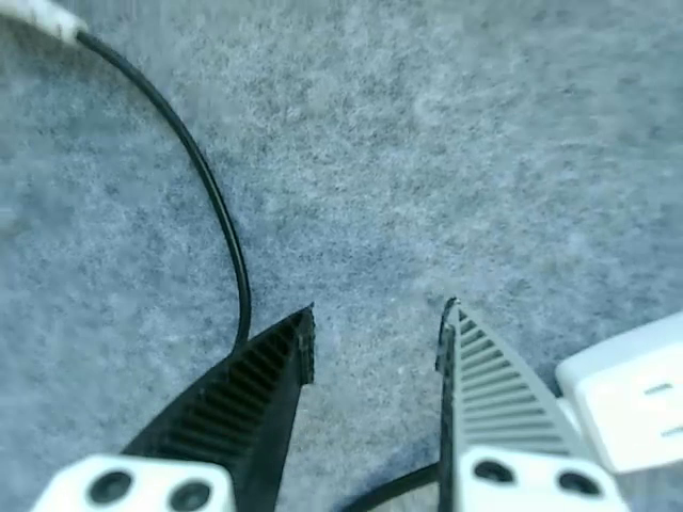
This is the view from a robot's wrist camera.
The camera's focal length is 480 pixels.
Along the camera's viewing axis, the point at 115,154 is 6 inches out.
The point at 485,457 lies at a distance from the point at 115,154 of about 5 inches.
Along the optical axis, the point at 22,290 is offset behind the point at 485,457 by 3 inches.
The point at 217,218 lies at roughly 6 inches from the camera.
